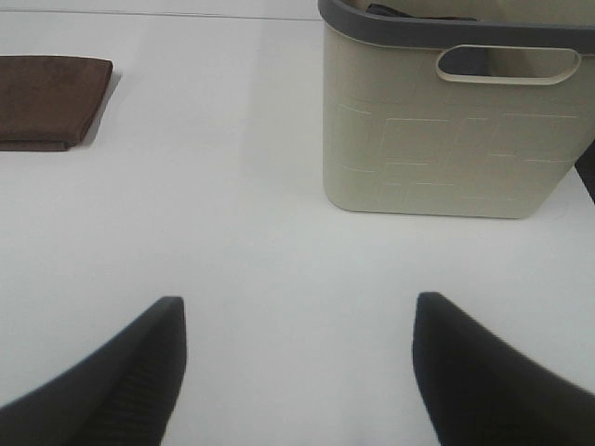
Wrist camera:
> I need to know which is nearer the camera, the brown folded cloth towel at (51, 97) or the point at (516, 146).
point at (516, 146)
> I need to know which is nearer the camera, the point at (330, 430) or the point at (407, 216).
point at (330, 430)
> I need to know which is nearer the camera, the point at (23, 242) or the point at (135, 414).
point at (135, 414)
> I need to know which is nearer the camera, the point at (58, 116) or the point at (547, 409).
point at (547, 409)
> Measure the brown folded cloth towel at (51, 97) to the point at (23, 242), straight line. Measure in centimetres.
19.3
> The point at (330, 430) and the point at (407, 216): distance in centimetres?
21.4
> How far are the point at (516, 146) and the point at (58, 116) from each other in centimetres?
45.8
